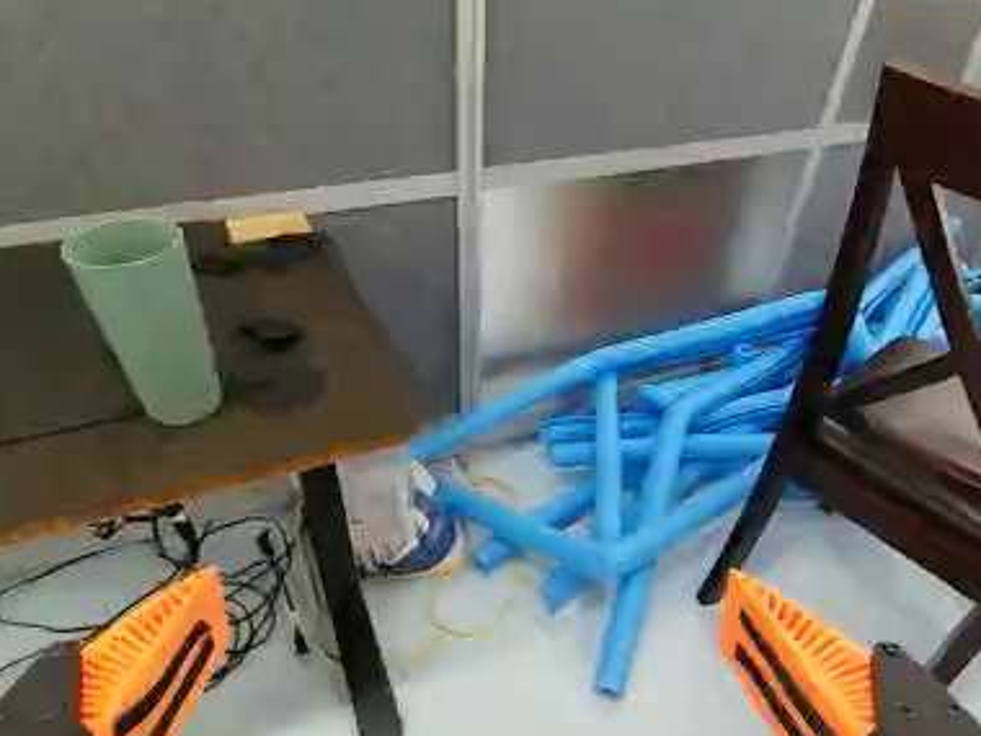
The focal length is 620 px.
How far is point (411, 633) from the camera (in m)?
1.150
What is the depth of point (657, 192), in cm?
128.6
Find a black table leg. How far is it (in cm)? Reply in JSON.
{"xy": [380, 724], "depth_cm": 99.5}
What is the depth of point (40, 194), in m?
0.859
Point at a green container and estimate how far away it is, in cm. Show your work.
Location: (169, 331)
Opposite edges: (112, 224), (206, 413)
Size in pixels = √((206 - 112)² + (413 - 224)²) = 211 px
Physical size ≈ 17.7 cm
Distance from the camera = focal length · physical size / size in pixels = 620 · 17.7 / 211 = 52.0 cm
